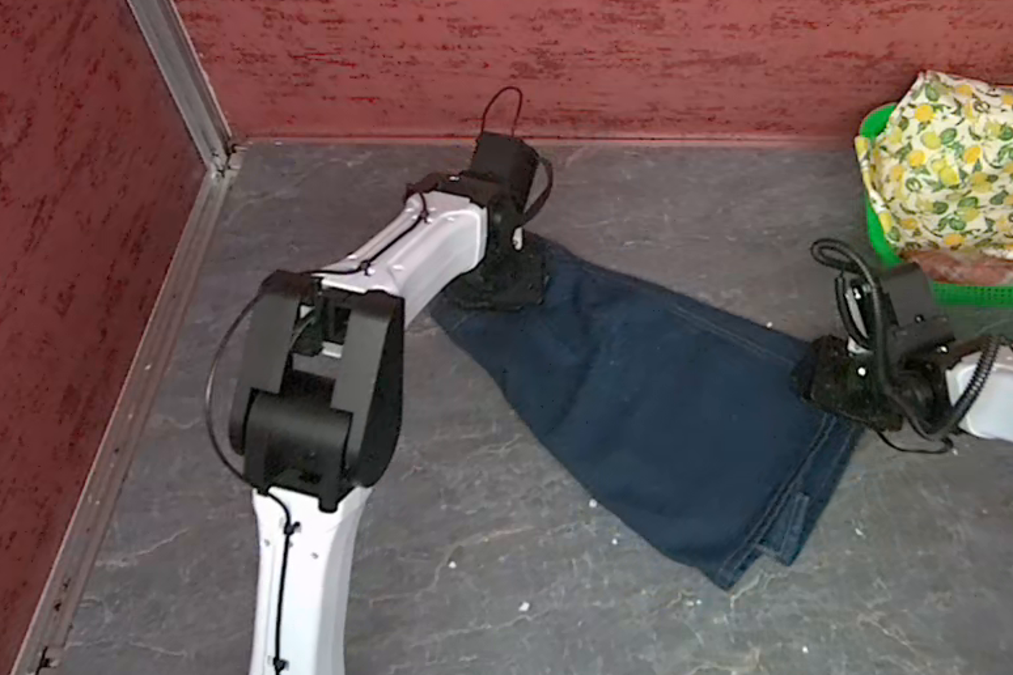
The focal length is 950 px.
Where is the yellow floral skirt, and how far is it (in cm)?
(967, 169), 114.8 cm
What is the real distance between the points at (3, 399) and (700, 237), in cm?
72.7
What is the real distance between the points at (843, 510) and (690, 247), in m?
0.36
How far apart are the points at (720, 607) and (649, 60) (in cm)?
63.2
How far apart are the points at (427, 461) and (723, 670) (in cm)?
34.8
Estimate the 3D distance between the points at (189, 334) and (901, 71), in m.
0.90
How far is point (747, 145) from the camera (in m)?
1.27
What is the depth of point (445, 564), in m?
0.89
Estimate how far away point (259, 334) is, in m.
0.60
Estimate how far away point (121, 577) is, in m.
0.88
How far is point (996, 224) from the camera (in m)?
1.07
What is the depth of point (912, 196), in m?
1.14
